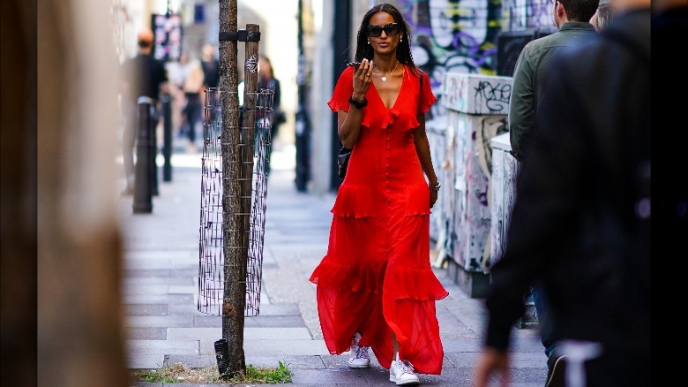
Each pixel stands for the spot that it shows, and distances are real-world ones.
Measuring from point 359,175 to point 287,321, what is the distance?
1817mm

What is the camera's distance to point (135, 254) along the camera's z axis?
382 inches

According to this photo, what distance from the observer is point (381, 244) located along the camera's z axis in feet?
18.6

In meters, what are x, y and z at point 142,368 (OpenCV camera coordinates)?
(-1.00, 0.86, 5.71)

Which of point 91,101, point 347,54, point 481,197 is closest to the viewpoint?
point 91,101

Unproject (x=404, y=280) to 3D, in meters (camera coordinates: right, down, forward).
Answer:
(0.29, 0.42, 5.53)

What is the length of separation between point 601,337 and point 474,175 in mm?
5516

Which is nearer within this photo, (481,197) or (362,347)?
(362,347)

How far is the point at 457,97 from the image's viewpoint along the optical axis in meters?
8.16

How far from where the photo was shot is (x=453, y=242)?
27.2 ft

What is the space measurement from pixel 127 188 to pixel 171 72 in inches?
1111

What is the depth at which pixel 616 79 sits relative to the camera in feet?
7.34

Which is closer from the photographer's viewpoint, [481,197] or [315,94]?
[481,197]

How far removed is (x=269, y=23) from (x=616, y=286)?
3753cm

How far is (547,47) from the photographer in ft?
17.2

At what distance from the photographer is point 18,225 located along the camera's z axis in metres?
2.18

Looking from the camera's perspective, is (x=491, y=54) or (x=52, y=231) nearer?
(x=52, y=231)

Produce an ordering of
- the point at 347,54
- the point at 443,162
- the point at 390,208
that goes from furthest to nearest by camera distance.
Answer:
1. the point at 347,54
2. the point at 443,162
3. the point at 390,208

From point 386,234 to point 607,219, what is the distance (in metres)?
3.39

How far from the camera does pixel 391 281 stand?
5.55 m

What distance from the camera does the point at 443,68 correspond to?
1185 cm

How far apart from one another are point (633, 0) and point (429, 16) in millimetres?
9763

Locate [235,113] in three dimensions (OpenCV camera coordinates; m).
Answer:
(-0.50, -0.37, 5.36)
